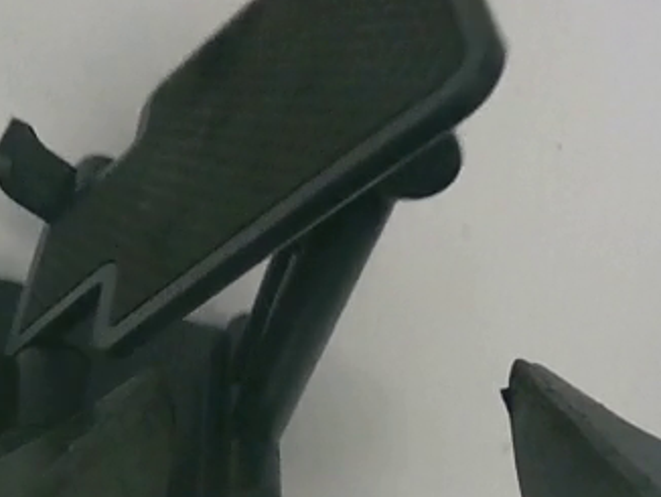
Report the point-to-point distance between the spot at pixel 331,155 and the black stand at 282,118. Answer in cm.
approximately 1.7 centimeters
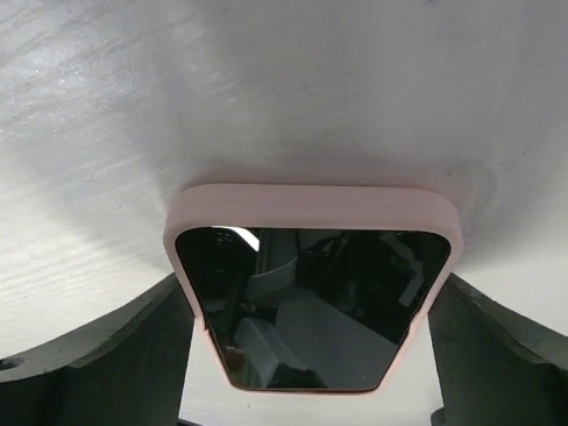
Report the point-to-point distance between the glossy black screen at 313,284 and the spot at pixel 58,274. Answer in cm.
approximately 8.8 centimeters
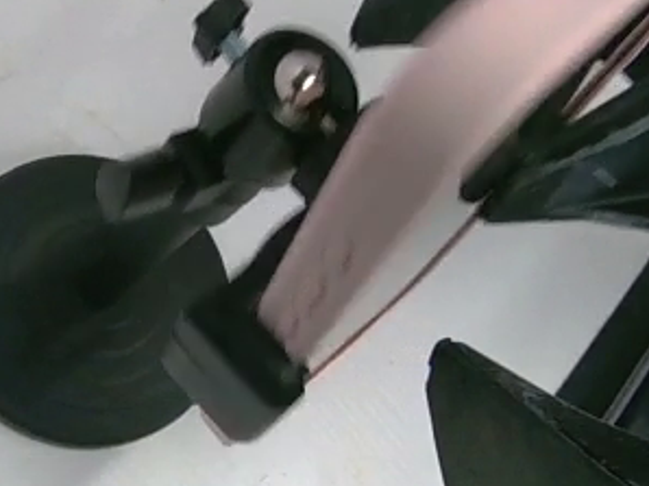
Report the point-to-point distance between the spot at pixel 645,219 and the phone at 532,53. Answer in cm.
approximately 10.3 centimeters
